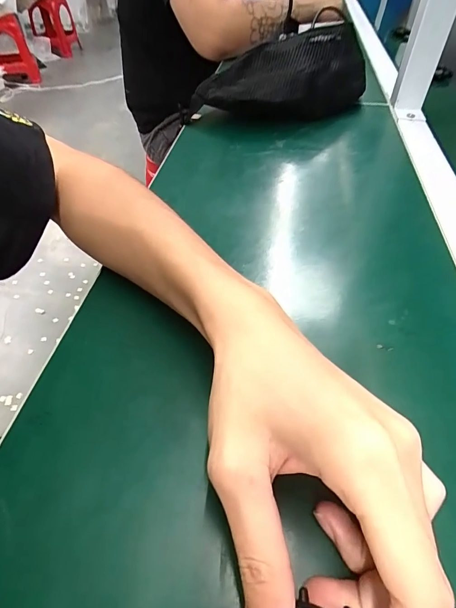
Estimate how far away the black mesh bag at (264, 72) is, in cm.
50.3
